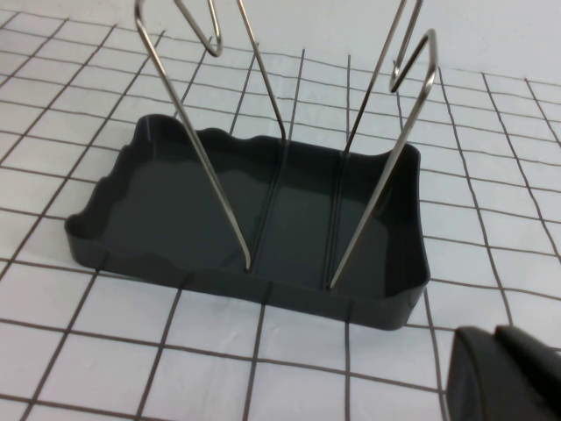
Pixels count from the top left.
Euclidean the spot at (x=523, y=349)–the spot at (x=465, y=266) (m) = 0.29
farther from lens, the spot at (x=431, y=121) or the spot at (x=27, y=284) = spot at (x=431, y=121)
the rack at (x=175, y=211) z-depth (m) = 0.38
